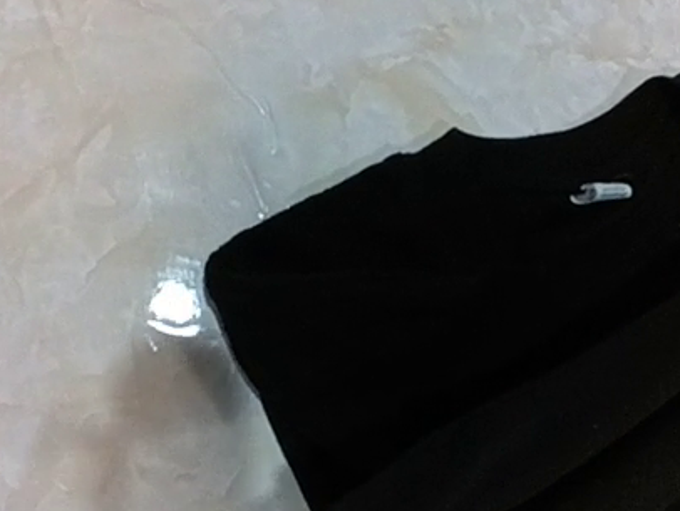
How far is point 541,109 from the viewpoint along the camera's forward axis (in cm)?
22.4

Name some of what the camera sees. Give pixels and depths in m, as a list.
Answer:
- small white label [600,191]: 0.218 m

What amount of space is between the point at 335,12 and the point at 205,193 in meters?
0.086

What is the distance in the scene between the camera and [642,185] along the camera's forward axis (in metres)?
0.225

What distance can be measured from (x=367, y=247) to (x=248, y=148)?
5.1cm

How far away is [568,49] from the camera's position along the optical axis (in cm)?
23.5

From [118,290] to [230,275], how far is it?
36 millimetres

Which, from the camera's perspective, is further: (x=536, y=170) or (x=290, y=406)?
(x=536, y=170)

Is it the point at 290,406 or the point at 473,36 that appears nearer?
the point at 290,406

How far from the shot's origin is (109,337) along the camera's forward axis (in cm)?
16.4

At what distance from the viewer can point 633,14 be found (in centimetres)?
25.5

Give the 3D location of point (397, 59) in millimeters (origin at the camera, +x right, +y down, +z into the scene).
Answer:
(21, -75, 208)

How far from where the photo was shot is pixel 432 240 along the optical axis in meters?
0.194

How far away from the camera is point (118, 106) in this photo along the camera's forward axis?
17.6 cm

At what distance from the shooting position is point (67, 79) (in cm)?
17.2

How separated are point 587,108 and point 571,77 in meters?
0.015

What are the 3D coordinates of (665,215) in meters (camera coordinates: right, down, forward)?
(0.146, -0.019, 0.228)

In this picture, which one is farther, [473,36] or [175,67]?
[473,36]
